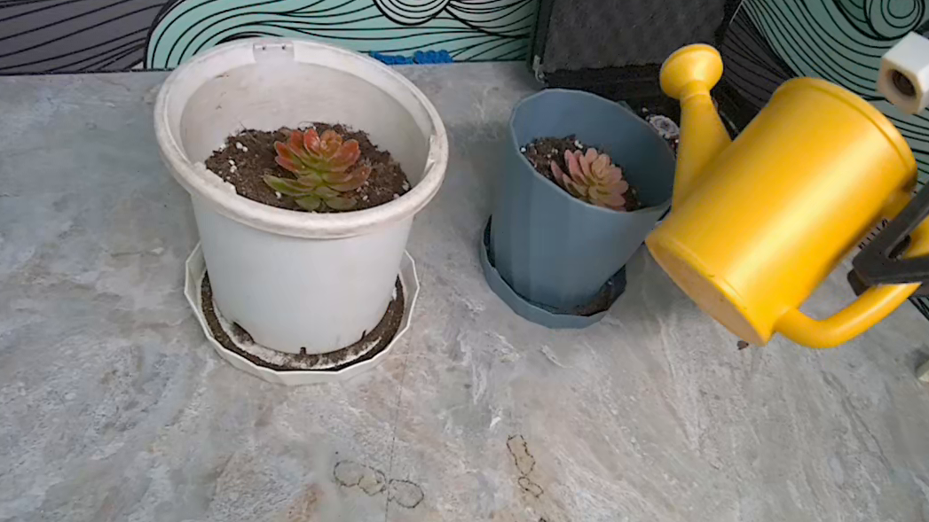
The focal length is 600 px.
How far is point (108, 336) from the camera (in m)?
0.398
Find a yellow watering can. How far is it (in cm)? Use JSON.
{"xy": [779, 200], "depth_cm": 32.4}
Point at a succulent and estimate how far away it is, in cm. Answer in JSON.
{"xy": [330, 167], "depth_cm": 38.3}
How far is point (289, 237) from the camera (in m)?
0.327
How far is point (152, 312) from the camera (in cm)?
41.6
